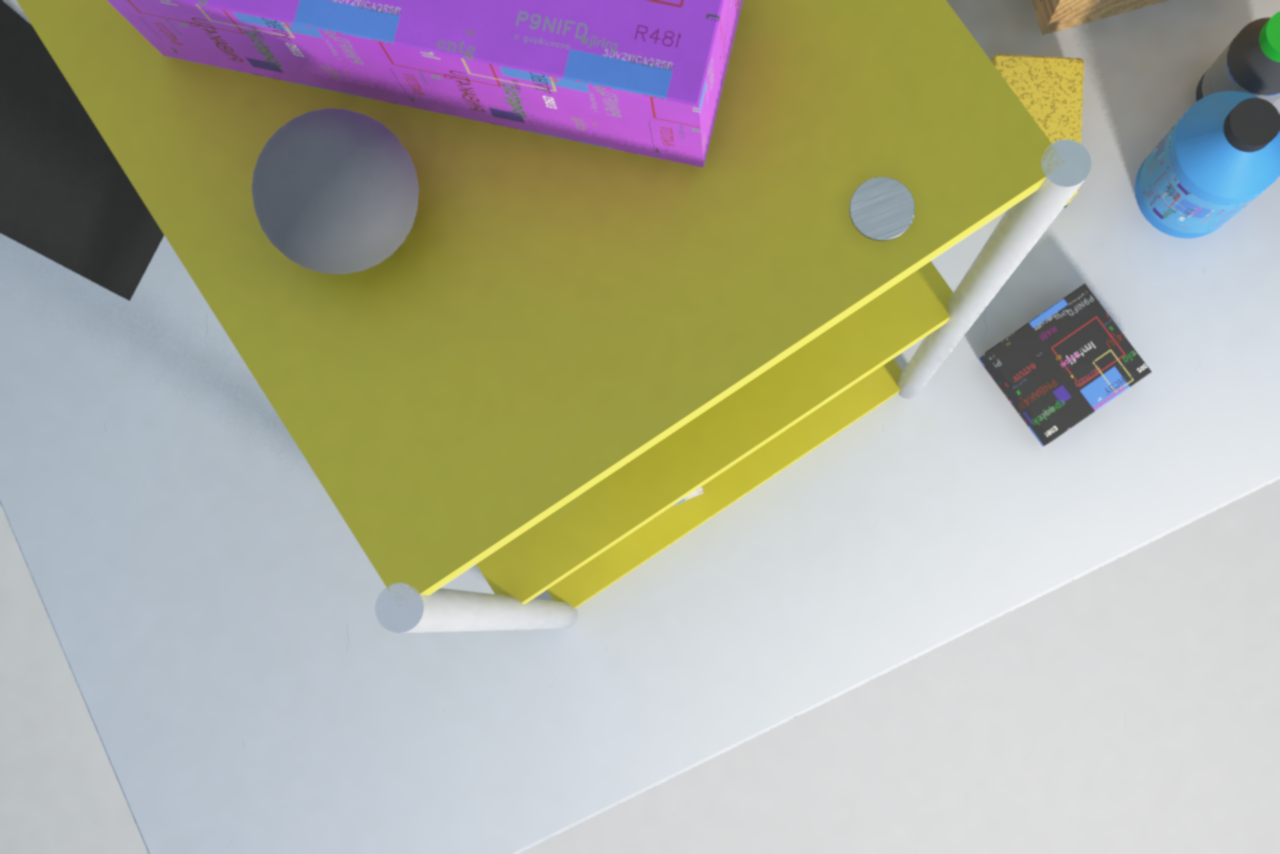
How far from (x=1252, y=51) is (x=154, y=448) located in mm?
785

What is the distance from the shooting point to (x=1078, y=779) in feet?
6.16

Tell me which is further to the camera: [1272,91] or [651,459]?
[1272,91]

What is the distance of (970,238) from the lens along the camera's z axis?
1072mm

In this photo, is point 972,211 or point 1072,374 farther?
point 1072,374

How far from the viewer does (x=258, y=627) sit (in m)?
1.07

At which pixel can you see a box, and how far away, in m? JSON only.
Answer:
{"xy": [1064, 365], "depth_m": 1.027}

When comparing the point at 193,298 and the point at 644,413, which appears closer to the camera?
the point at 644,413

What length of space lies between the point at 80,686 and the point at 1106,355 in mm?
740

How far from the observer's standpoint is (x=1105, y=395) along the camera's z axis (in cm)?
102.3

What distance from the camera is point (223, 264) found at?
1.845 ft

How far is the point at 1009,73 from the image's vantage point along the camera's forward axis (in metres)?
1.04

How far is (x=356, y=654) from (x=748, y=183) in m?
0.61

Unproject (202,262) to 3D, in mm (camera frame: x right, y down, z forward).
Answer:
(-160, -60, 563)

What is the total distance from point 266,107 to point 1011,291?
0.64 m

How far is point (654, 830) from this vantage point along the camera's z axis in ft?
6.24

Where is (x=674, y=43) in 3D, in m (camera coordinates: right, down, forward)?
(0.011, -0.122, 0.491)

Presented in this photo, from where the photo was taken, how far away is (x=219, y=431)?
109.0cm

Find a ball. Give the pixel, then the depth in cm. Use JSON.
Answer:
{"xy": [335, 191], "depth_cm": 50.6}
